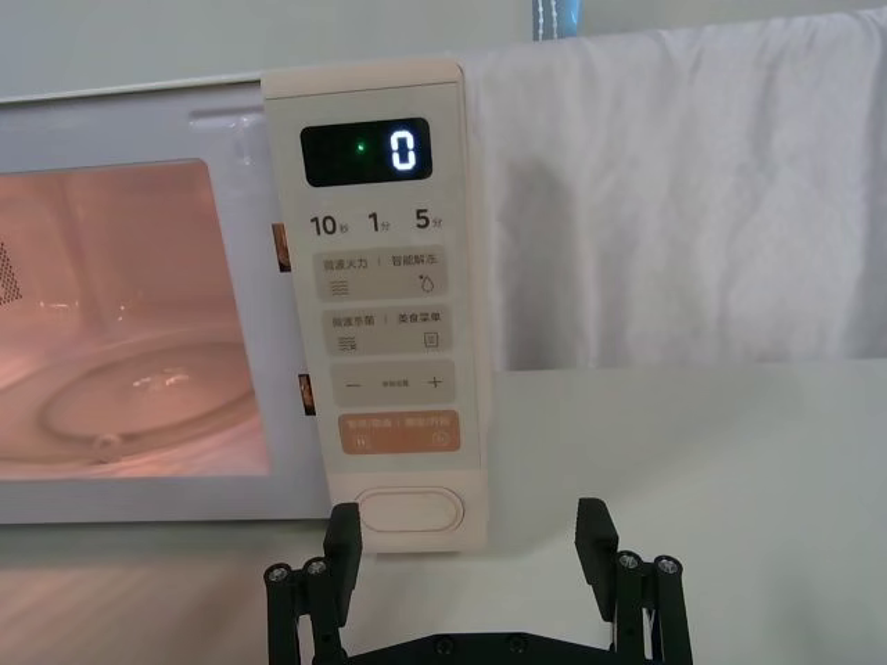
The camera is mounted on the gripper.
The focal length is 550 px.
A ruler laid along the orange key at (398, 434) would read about 2.3 in.
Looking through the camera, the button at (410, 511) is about 11.2 in away.
